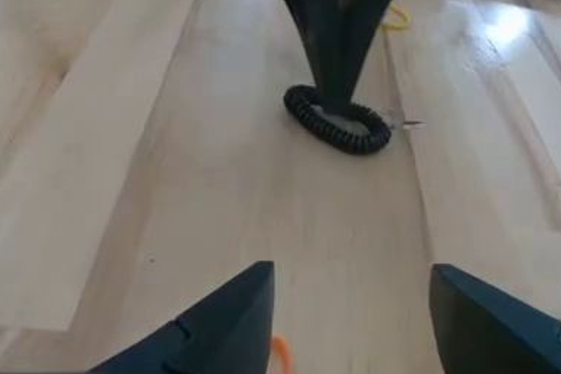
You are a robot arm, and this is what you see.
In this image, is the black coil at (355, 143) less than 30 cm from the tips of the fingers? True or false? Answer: True
